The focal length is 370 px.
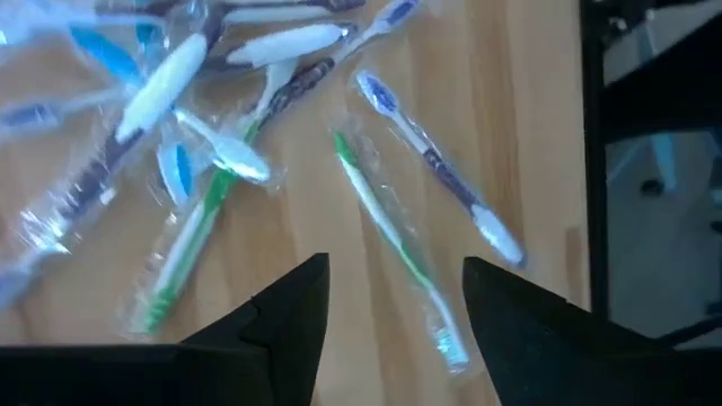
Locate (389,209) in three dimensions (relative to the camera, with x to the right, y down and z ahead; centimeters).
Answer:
(1.7, 0.2, 23.9)

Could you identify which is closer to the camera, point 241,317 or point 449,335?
point 241,317

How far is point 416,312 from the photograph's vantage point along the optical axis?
25.4 centimetres

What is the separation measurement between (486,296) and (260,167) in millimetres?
134

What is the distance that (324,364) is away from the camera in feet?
0.781

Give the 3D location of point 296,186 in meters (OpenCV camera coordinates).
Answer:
(-0.041, -0.012, 0.220)

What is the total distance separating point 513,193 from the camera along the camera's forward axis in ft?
0.876

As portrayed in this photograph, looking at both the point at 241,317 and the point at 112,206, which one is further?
the point at 112,206

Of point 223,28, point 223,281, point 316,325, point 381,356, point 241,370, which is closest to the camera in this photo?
point 241,370

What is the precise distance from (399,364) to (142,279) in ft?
0.565

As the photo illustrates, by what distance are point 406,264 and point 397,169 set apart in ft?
0.211

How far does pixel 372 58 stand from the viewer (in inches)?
8.83

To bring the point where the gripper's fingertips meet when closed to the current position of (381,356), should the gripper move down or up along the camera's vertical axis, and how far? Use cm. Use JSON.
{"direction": "down", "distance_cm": 8.4}

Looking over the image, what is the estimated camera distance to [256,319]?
2.65 inches

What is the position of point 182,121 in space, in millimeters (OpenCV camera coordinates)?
(-87, -41, 173)

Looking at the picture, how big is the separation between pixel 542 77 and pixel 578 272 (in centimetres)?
15.7

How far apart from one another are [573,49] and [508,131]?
0.084 meters

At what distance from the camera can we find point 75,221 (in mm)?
188

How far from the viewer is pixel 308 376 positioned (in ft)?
0.275

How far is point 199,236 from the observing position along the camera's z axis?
205 millimetres

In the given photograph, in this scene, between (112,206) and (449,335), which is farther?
(449,335)

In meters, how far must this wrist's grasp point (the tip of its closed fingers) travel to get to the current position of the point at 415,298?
0.152

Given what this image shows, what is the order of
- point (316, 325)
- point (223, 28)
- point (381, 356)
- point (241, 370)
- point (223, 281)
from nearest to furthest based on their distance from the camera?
point (241, 370) → point (316, 325) → point (223, 28) → point (223, 281) → point (381, 356)

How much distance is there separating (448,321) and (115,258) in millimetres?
212

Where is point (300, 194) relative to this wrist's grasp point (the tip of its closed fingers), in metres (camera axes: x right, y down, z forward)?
(-0.049, -0.026, 0.112)

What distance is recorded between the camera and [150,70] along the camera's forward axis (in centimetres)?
17.3

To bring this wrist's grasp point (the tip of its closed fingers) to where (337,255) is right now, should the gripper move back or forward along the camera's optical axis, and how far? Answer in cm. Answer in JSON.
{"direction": "forward", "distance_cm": 12.3}
